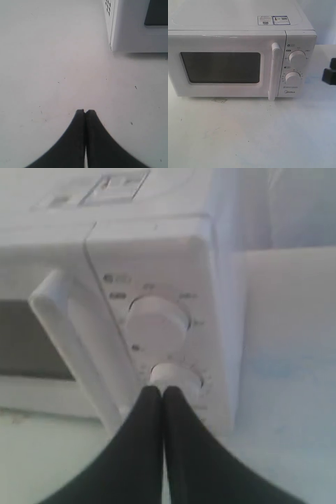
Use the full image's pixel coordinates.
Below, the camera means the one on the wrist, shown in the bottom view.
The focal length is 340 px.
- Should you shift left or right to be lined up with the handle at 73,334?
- left
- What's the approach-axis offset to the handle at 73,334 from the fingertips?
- about 131 millimetres
